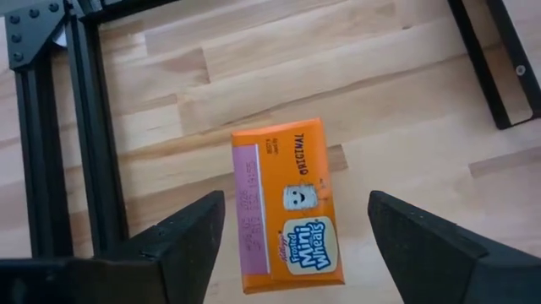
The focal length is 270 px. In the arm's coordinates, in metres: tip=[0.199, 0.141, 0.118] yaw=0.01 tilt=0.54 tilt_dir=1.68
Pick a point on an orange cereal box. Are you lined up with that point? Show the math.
Orange cereal box: at (287, 210)
Spot straight below the gripper: (297, 202)
Gap right in the image ≈ -0.004 m
Gap up in the image ≈ -0.003 m
Image right, in the arm's axes = (cos(yaw), sin(yaw)) = (cos(0.01), sin(0.01)) = (1.000, 0.010)
Image up, in the arm's axes = (-sin(yaw), cos(yaw)) = (-0.010, 1.000)
Move = gap right × image right + gap up × image up = -0.004 × (1.000, 0.010) + (-0.003) × (-0.010, 1.000) = (-0.004, -0.003) m
New position = tip + move = (0.199, 0.141) + (-0.004, -0.003) = (0.195, 0.138) m
Distance to move = √((-0.004)² + (-0.003)²) = 0.005 m
Lined up (within 0.02 m)? 0.005 < 0.02, so yes
